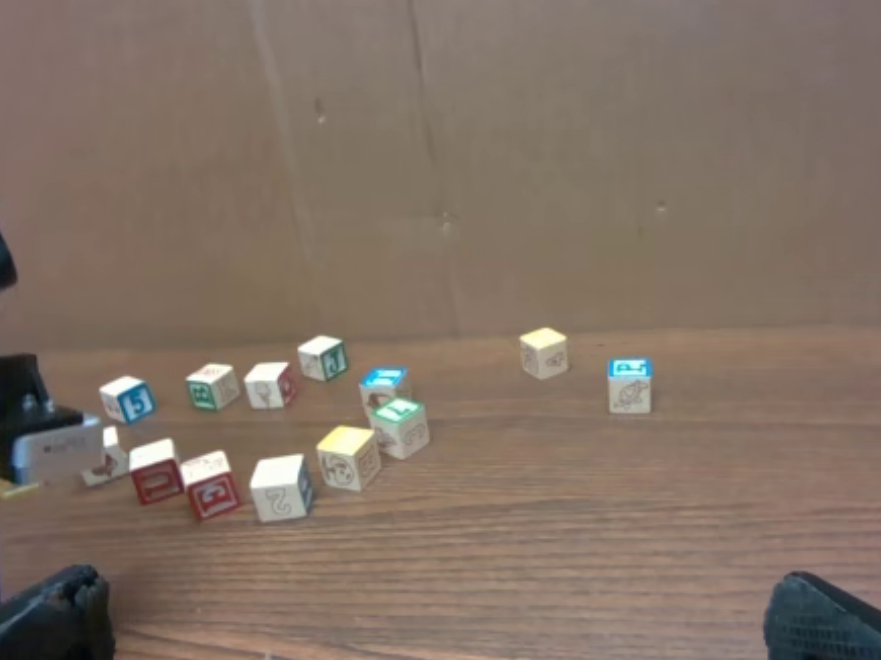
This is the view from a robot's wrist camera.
Query: How close are the fingertips to the lettered cube seen at (156, 468), distance-wise, in m? Leave out the unit.
Result: 0.42
